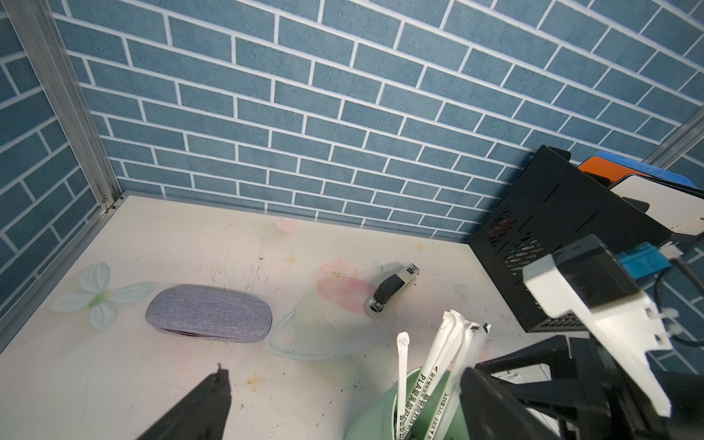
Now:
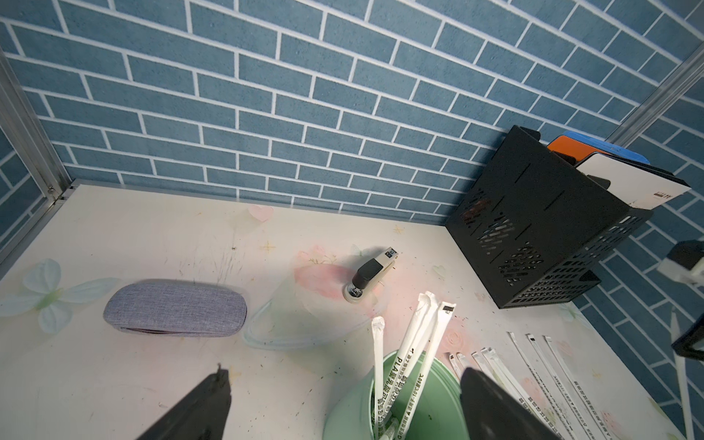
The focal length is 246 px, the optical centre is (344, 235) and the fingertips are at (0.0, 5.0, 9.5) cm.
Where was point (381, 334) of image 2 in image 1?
[406, 350]
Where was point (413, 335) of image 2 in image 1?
[437, 353]
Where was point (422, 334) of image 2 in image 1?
[446, 353]
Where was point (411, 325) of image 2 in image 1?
[435, 343]
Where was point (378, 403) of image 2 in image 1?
[400, 419]
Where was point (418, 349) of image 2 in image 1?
[442, 368]
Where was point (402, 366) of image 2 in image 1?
[425, 384]
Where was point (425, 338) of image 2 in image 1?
[448, 358]
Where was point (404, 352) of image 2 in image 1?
[428, 370]
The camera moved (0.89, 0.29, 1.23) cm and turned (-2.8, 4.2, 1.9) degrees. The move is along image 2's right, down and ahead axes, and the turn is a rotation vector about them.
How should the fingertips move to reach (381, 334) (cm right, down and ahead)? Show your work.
Match in image 1: (406, 350)
Lens distortion: small
Without the rotation = (406, 350) rotated by (2.8, -4.2, -1.9) degrees = (389, 332)
Parallax in x = 389 - 381 = 8 px, too small to triangulate
Estimated depth ≈ 19.6 cm
Right of the camera ≈ 3.0 cm
Down from the camera ≈ 7.3 cm
From the fingertips = (right, down, depth) - fingertips = (3.0, 7.3, 19.6) - (0.0, 5.0, 9.5) = (3.0, 2.3, 10.1) cm
Between the fingers? no
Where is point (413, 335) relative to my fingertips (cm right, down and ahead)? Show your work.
Match in image 1: (437, 353)
Lens distortion: small
Without the rotation = (437, 353) rotated by (2.8, -4.2, -1.9) degrees = (419, 333)
Parallax in x = 419 - 413 = 6 px, too small to triangulate
Estimated depth ≈ 22.7 cm
Right of the camera ≈ 6.3 cm
Down from the camera ≈ 8.6 cm
From the fingertips = (right, down, depth) - fingertips = (6.3, 8.6, 22.7) - (0.0, 5.0, 9.5) = (6.3, 3.6, 13.2) cm
Between the fingers? no
